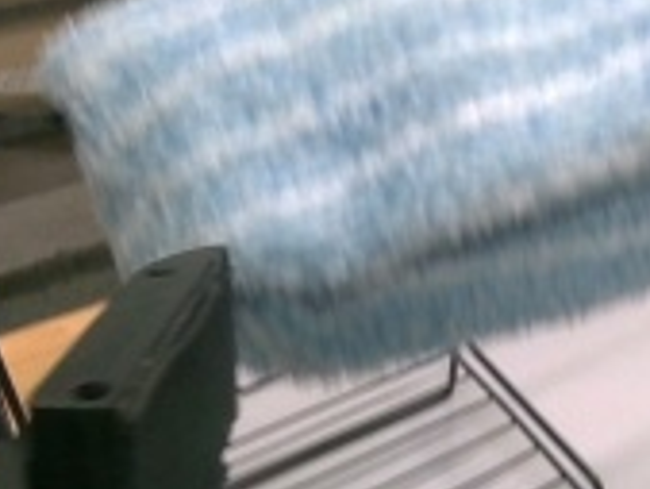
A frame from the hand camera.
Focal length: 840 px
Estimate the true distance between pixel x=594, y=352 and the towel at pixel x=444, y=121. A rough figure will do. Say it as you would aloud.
fourteen inches
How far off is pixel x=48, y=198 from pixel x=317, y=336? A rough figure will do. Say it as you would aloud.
sixty-four inches
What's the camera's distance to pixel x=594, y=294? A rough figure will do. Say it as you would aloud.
six inches
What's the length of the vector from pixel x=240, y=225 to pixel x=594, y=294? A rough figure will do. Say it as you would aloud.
three inches
